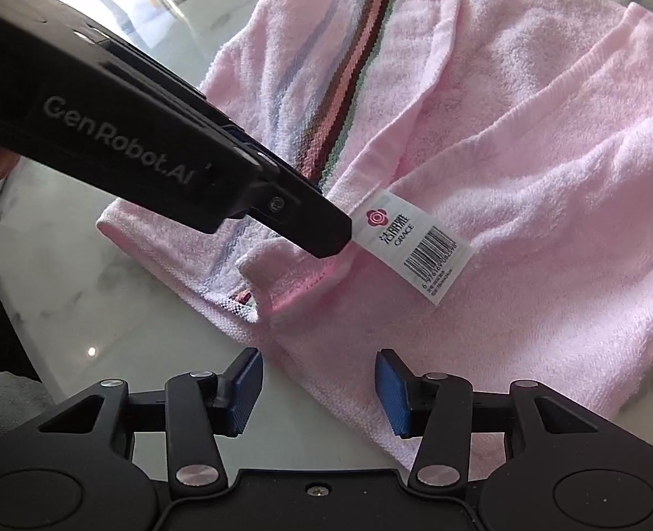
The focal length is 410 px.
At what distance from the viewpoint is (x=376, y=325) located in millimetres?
181

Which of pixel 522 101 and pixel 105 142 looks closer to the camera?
pixel 105 142

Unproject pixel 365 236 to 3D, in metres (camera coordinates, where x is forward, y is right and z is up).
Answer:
(0.188, 0.018, 0.013)

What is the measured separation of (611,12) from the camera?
192mm

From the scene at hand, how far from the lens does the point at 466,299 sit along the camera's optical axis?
17.2 centimetres

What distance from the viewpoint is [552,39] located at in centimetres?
19.5

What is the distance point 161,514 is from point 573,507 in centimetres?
6.0

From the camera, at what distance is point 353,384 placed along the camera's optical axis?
17.6 cm

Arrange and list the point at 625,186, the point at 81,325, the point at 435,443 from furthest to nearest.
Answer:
1. the point at 81,325
2. the point at 625,186
3. the point at 435,443

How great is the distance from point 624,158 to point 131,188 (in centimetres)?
22.1

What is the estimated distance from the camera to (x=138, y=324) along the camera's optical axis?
218mm

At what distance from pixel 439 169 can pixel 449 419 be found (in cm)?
14.5

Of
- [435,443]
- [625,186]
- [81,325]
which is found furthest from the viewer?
[81,325]

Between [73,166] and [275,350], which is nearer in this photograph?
[73,166]

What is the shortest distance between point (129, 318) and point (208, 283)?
0.202 feet

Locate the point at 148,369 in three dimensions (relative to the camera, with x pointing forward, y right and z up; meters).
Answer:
(0.207, -0.100, -0.059)

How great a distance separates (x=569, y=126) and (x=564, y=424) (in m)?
0.172

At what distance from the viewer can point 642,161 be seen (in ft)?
0.528

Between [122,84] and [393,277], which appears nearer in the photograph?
[122,84]

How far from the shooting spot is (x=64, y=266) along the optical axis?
256 millimetres

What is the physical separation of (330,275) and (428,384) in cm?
10.2

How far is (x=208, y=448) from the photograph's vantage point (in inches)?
2.46

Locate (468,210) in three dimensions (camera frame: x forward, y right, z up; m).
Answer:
(0.183, 0.068, 0.026)
